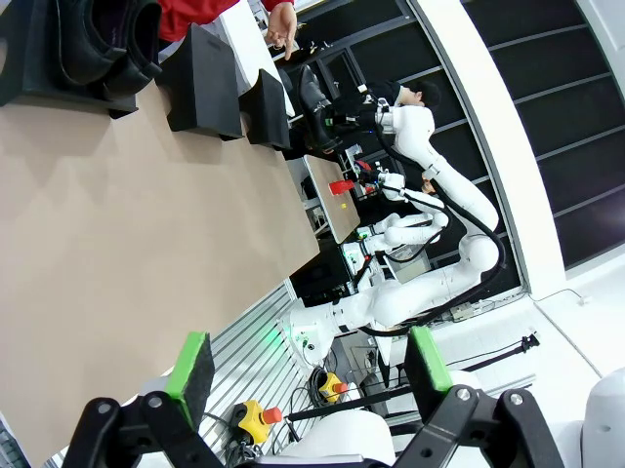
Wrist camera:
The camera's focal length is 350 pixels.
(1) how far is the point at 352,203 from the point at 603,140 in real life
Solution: 3.856 meters.
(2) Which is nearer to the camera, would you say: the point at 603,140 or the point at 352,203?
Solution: The point at 352,203.
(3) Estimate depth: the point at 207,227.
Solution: 0.681 meters.
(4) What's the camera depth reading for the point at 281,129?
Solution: 1.152 meters.
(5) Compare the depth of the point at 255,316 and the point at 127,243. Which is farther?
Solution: The point at 255,316.
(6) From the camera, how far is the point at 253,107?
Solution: 1.035 meters.
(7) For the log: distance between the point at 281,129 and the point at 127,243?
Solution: 0.802 meters.
